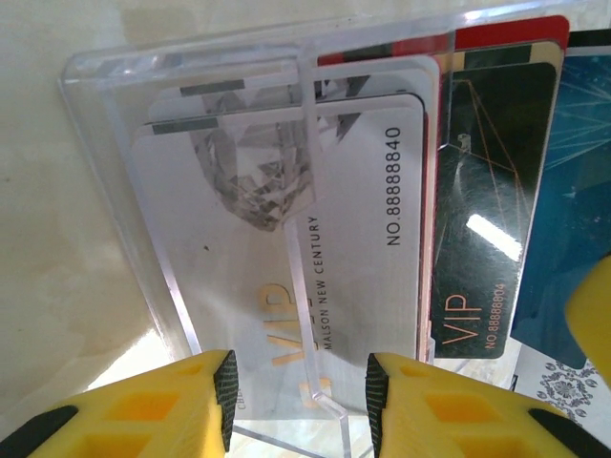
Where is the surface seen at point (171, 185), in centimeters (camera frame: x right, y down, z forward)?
(-2.6, -0.9, 7.6)

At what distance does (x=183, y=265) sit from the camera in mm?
85

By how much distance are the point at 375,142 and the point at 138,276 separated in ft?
0.207

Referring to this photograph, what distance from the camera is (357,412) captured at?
10.4cm

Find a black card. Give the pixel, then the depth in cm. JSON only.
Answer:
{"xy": [492, 220], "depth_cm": 9.3}

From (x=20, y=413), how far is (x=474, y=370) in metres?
0.425

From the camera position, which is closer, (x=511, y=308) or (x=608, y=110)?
(x=608, y=110)

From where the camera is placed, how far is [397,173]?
0.072 meters

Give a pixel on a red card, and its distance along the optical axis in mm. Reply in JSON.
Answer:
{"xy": [506, 31], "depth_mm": 76}

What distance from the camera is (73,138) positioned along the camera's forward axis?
73mm

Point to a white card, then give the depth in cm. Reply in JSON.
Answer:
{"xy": [363, 220], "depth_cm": 7.7}

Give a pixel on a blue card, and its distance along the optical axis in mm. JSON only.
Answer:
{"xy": [574, 191], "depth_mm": 92}

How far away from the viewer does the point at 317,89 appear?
6.8 cm

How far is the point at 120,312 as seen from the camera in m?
0.090

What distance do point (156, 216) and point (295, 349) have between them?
0.046 m

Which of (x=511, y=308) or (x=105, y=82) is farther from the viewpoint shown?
(x=511, y=308)

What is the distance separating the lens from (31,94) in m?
0.066

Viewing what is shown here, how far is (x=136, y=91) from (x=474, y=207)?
3.14 inches

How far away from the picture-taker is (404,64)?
0.066 metres

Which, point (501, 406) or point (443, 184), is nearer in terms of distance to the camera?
point (501, 406)

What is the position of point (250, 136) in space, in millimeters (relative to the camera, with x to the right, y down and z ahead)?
(-9, -18, 71)
